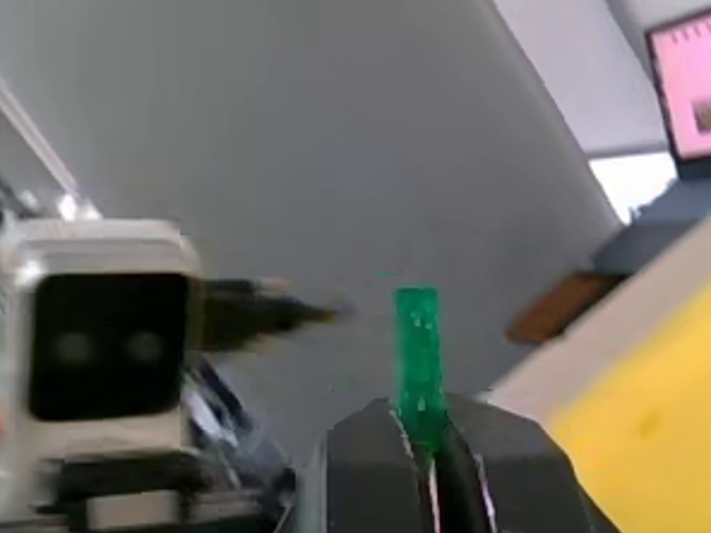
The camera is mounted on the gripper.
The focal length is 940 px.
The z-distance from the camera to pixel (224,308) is 24.6 centimeters.
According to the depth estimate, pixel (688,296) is 62.9 centimeters from the camera.
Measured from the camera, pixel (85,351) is 22.2 centimeters away.
